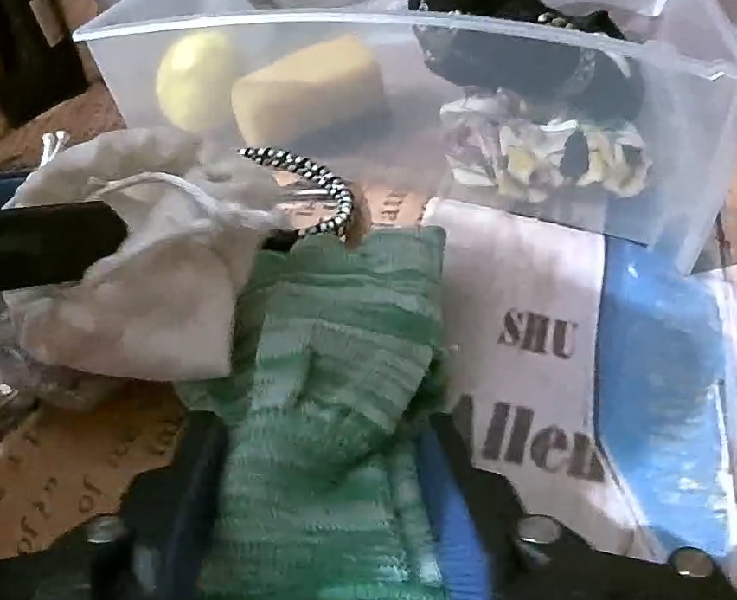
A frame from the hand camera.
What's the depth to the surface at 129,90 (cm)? about 20.3 centimeters
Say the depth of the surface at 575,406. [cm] about 13.2 centimeters
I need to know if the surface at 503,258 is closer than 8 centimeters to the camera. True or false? false
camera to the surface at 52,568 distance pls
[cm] about 6.1 centimeters
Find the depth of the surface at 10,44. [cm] about 27.6 centimeters
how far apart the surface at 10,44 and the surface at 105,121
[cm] about 11.4 centimeters
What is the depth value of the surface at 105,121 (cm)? about 27.6 centimeters
